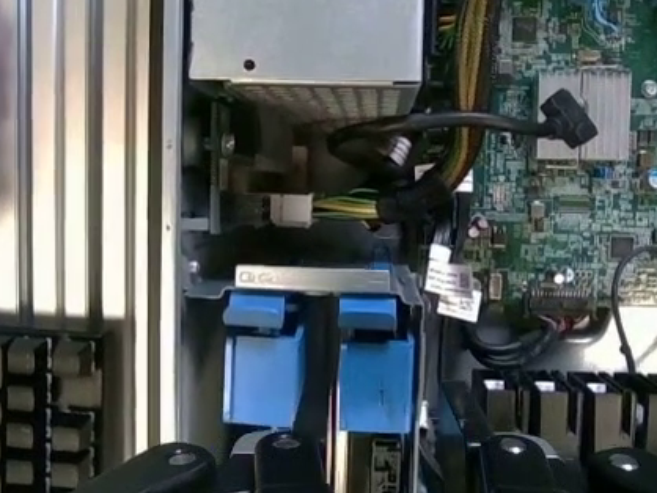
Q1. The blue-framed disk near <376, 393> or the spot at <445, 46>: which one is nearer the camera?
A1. blue-framed disk near <376, 393>

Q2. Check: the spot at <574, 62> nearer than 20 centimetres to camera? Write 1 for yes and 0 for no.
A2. 0

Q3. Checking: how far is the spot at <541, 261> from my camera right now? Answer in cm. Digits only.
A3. 31.0

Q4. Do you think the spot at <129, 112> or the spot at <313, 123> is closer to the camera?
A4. spot at <313, 123>

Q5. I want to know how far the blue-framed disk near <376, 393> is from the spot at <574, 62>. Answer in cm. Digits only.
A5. 20.9

